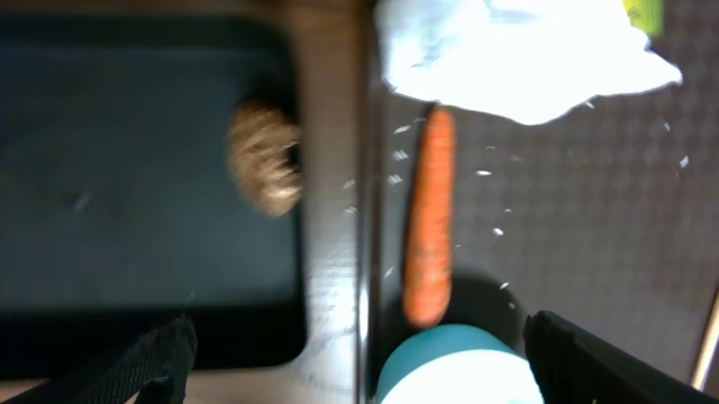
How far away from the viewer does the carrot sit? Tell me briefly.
8.5 inches.

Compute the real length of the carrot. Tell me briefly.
My estimate is 5.2 inches.

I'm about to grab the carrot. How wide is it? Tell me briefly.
I'd estimate 0.9 inches.

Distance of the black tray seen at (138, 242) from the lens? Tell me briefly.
It's about 8.7 inches away.

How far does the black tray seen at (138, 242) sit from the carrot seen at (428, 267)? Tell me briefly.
Roughly 6.9 inches.

